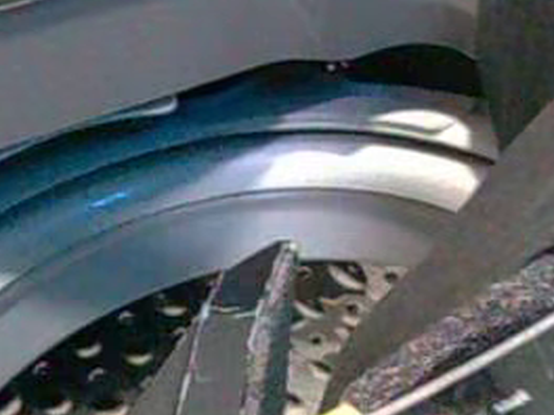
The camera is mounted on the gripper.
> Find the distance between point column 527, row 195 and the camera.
~22.0 cm
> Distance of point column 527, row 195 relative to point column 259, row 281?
~14.0 cm
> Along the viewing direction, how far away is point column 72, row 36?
~38.8 cm
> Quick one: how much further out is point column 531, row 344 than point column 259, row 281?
~6.7 cm
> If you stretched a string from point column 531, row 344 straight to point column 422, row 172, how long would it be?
~29.6 cm
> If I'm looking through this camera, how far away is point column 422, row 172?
~45.6 cm
